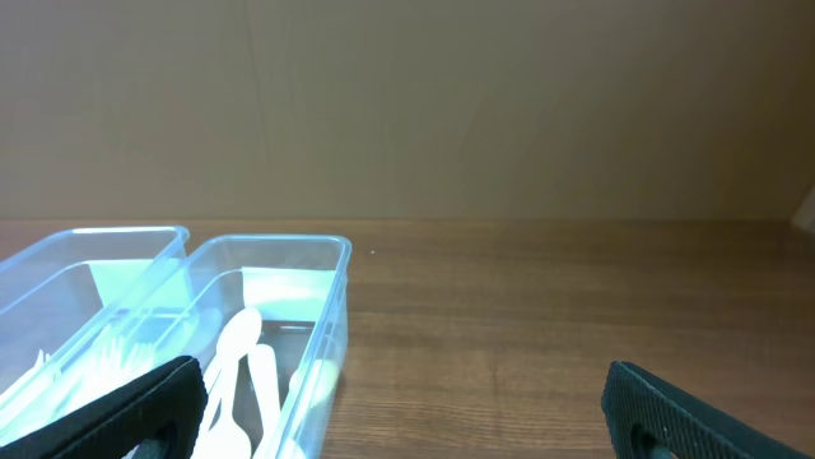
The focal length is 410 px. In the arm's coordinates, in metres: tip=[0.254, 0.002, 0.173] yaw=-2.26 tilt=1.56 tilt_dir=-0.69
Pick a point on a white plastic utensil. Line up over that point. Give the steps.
White plastic utensil: at (261, 355)
Spot straight below the gripper: below the picture
Gap right in the picture ≈ -0.122 m
Gap up in the picture ≈ 0.197 m
Picture right, in the arm's axes = (cos(yaw), sin(yaw)) = (cos(-2.26), sin(-2.26)) = (-0.636, -0.772)
Picture up, in the arm's axes = (-sin(yaw), cos(yaw)) = (0.772, -0.636)
Move = gap right × picture right + gap up × picture up = -0.122 × (-0.636, -0.772) + 0.197 × (0.772, -0.636) = (0.230, -0.031) m
Target = tip + move = (0.254, 0.002) + (0.230, -0.031) = (0.484, -0.029) m
Distance to move = √(0.230² + (-0.031)²) = 0.232 m
Lined up to begin with (within 0.02 m)? 0.232 ≥ 0.02, so no
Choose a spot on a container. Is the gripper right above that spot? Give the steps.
Container: at (69, 279)
Spot straight below the gripper: below the picture
Gap right in the picture ≈ -0.319 m
Gap up in the picture ≈ 0.257 m
Picture right, in the arm's axes = (cos(yaw), sin(yaw)) = (cos(-2.26), sin(-2.26)) = (-0.636, -0.772)
Picture up, in the arm's axes = (-sin(yaw), cos(yaw)) = (0.772, -0.636)
Move = gap right × picture right + gap up × picture up = -0.319 × (-0.636, -0.772) + 0.257 × (0.772, -0.636) = (0.401, 0.083) m
Target = tip + move = (0.254, 0.002) + (0.401, 0.083) = (0.655, 0.085) m
Distance to move = √(0.401² + 0.083²) = 0.409 m
Lined up (within 0.02 m)? 0.409 ≥ 0.02, so no
